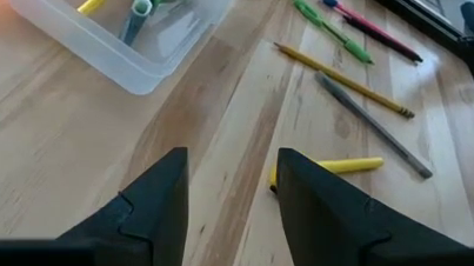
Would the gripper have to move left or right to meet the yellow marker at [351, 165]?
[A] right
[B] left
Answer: A
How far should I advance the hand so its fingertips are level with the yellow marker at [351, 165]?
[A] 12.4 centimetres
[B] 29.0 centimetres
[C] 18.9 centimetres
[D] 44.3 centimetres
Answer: C
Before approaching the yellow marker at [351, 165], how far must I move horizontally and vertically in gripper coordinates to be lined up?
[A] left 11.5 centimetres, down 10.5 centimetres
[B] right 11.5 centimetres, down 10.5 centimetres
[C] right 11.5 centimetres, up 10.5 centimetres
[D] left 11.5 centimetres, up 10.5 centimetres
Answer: B
